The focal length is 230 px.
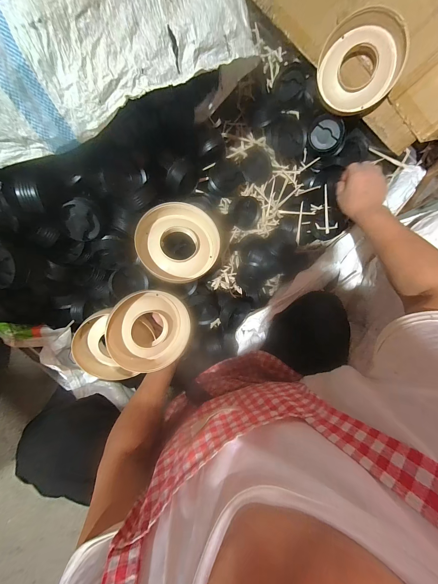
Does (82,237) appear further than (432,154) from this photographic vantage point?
No

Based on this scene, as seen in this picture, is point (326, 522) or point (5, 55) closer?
point (326, 522)

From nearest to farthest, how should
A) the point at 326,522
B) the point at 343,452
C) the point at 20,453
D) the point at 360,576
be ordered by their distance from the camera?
the point at 360,576
the point at 326,522
the point at 343,452
the point at 20,453

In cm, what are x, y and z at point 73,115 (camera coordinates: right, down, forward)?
(-18.1, -21.9, 28.1)

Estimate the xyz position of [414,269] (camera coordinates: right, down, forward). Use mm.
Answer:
(265, -30, 307)

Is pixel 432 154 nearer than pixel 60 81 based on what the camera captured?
No

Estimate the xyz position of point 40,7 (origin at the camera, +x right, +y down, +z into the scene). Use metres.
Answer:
(-0.181, -0.288, 0.229)

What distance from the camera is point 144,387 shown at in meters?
0.427

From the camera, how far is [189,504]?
20.2 cm

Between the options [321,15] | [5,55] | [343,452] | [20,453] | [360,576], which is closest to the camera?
[360,576]

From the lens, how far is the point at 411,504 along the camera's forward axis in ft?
0.434

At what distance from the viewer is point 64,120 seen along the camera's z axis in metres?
0.282

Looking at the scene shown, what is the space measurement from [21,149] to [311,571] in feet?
1.650

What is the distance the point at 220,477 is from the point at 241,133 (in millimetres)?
658

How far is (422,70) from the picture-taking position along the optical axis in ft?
1.483

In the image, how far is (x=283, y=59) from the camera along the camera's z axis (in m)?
0.524

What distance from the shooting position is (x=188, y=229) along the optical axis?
1.528 ft

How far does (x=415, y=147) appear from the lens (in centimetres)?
50.2

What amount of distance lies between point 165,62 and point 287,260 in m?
0.398

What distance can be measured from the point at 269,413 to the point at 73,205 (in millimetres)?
441

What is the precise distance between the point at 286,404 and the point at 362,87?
25.60 inches

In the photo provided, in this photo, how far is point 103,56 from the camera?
0.268 m

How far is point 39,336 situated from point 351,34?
2.974ft
